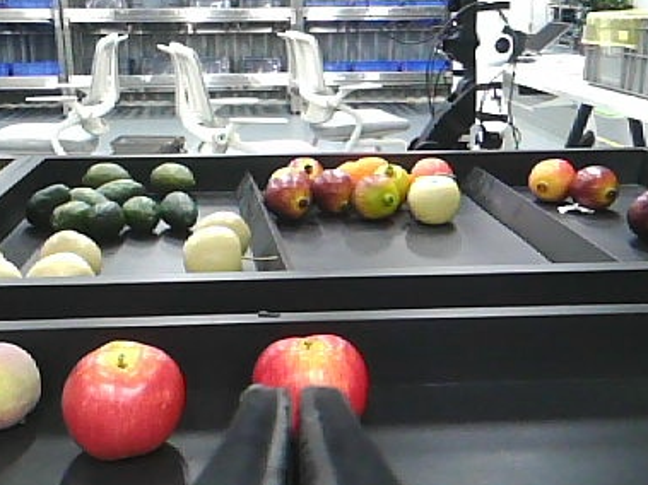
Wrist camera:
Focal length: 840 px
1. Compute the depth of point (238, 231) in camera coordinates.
1102 mm.
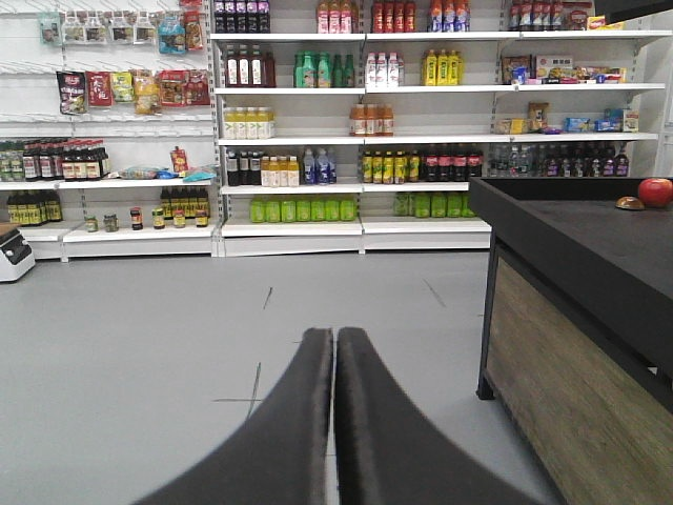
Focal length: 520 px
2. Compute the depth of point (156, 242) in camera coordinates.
3144 mm.
